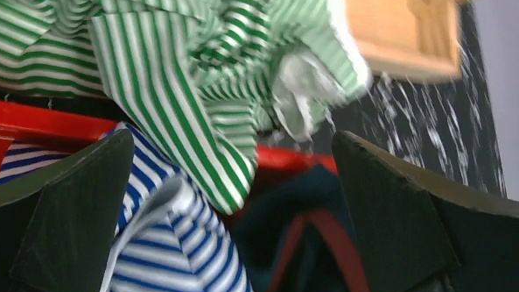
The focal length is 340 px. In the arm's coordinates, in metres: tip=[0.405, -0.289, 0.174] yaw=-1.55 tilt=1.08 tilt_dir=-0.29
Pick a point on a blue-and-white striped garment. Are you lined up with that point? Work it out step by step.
Blue-and-white striped garment: at (173, 253)
Where the gripper would land if lowered vertically: (192, 141)
Offset right in the picture ~ -0.009 m
Offset up in the picture ~ -0.059 m
Picture right, in the arm's axes = (cos(yaw), sin(yaw)) = (cos(-1.55), sin(-1.55)) = (0.021, -1.000)
Picture up, in the arm's axes = (-sin(yaw), cos(yaw)) = (1.000, 0.021)
Move = offset right * picture right + offset up * picture up = -0.009 * (0.021, -1.000) + (-0.059) * (1.000, 0.021) = (-0.059, 0.008) m
Target = tip + move = (0.405, -0.289) + (-0.059, 0.008) = (0.346, -0.281) m
Distance to move = sqrt((-0.059)**2 + 0.008**2) = 0.060 m
Lined up (within 0.02 m)? 0.060 >= 0.02, so no
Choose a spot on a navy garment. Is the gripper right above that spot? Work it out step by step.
Navy garment: at (312, 280)
Where the gripper would land if lowered vertically: (192, 141)
Offset right in the picture ~ 0.085 m
Offset up in the picture ~ -0.089 m
Picture right, in the arm's axes = (cos(yaw), sin(yaw)) = (cos(-1.55), sin(-1.55)) = (0.021, -1.000)
Picture up, in the arm's axes = (-sin(yaw), cos(yaw)) = (1.000, 0.021)
Move = offset right * picture right + offset up * picture up = 0.085 * (0.021, -1.000) + (-0.089) * (1.000, 0.021) = (-0.087, -0.087) m
Target = tip + move = (0.405, -0.289) + (-0.087, -0.087) = (0.318, -0.376) m
Distance to move = sqrt((-0.087)**2 + (-0.087)**2) = 0.123 m
Lined up (within 0.02 m)? 0.123 >= 0.02, so no
